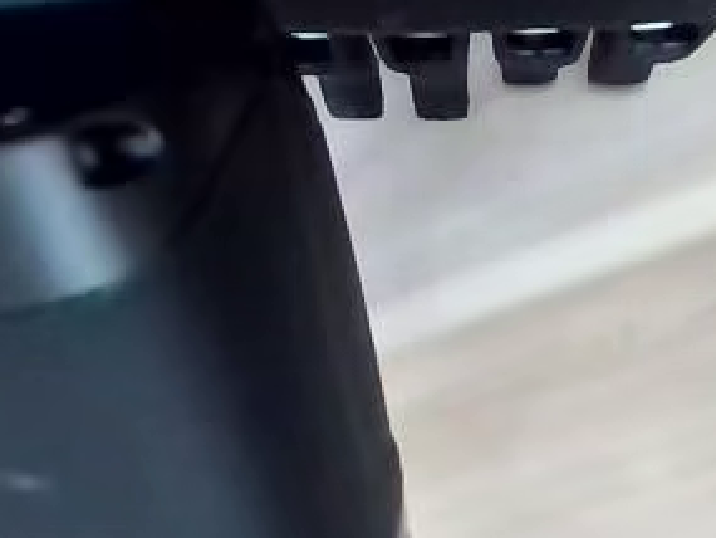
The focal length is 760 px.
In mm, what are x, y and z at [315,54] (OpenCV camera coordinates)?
(-5, -28, 100)

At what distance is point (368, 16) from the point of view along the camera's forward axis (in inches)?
2.28

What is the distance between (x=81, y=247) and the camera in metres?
0.043

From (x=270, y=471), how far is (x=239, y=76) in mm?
26

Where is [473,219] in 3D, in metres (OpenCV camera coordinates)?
(0.030, -0.013, 0.192)

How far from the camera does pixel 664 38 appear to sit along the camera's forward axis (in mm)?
105

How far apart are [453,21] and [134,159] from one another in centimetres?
2.9

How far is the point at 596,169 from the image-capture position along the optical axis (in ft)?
0.597

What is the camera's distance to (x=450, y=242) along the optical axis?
0.631ft

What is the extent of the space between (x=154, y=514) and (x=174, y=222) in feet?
0.060

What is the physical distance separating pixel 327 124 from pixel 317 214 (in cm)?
11.0

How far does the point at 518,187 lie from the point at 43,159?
0.160 meters

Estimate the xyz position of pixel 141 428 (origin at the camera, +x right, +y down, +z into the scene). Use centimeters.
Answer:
(-1.2, 0.9, 4.8)

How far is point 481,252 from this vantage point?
0.186m

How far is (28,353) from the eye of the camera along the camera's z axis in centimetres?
4.5

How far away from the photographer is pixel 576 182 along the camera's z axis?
0.600 ft

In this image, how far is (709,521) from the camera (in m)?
0.465

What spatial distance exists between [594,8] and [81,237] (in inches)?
1.65
